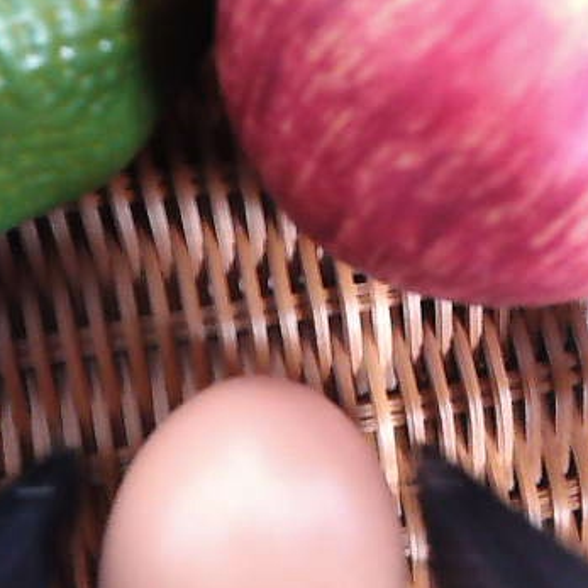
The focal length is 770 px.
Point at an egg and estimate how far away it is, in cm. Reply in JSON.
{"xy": [253, 553], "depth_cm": 9.3}
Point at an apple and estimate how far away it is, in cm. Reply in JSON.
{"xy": [497, 80], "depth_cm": 5.9}
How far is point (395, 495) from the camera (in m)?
0.131
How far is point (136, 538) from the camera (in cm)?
9.8
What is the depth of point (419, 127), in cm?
6.3
